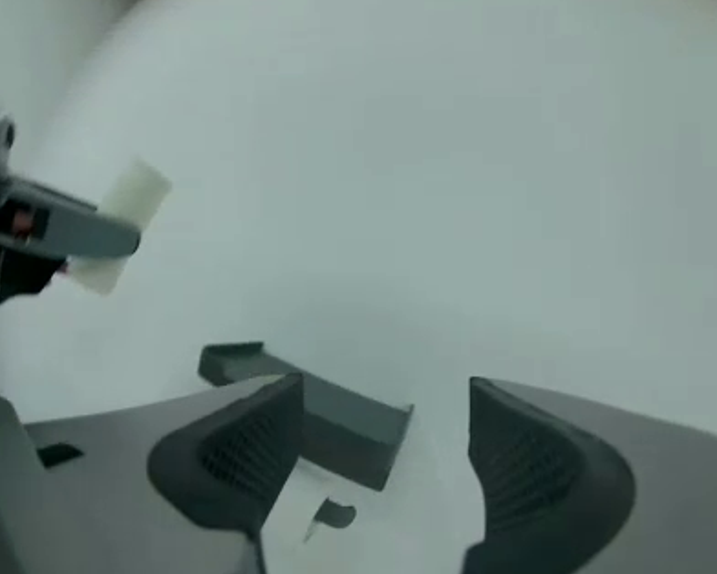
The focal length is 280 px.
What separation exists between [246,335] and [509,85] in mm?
420

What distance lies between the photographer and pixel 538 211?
0.221m

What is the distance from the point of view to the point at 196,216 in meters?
0.358

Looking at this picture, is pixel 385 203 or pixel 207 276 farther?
pixel 207 276

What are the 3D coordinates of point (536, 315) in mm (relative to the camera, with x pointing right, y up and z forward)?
(156, -30, 217)

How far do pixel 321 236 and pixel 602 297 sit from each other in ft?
0.934

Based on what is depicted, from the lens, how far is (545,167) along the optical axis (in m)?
0.220

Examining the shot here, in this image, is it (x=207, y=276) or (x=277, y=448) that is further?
(x=207, y=276)

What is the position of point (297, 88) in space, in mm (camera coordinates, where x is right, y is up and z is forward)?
(-96, 278, 332)

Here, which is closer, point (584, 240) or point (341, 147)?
point (584, 240)

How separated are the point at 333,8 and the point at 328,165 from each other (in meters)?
0.354

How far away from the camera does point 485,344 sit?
0.230 metres

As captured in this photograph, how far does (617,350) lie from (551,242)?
0.120 meters

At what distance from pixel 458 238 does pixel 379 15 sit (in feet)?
1.298

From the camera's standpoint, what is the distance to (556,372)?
208 millimetres

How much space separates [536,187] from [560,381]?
18.4 cm

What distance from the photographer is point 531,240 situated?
0.727 ft

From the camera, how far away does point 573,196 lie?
21.0 centimetres

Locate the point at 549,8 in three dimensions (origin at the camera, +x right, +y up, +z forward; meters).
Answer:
(0.280, 0.413, 0.225)

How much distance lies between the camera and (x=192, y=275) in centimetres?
34.7

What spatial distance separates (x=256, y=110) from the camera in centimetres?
34.9
